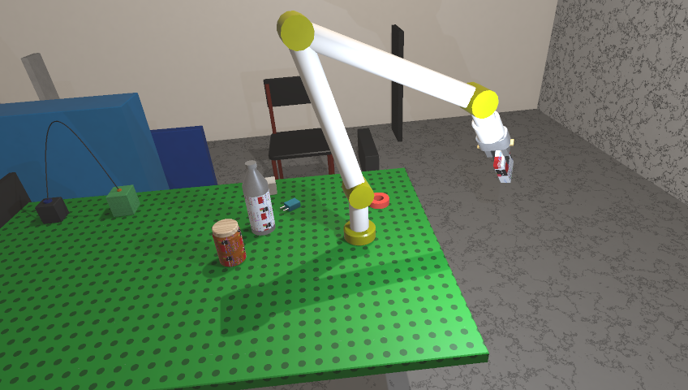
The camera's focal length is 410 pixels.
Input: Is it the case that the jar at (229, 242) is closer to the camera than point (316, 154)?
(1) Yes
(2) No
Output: (1) Yes
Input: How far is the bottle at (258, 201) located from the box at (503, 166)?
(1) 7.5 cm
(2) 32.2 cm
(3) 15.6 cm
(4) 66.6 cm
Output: (4) 66.6 cm
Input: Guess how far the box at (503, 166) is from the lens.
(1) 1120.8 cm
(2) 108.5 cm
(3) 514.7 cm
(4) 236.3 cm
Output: (2) 108.5 cm
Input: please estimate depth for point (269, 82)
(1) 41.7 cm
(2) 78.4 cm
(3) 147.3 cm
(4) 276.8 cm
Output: (4) 276.8 cm
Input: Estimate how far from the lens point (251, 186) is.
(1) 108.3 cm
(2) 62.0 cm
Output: (1) 108.3 cm
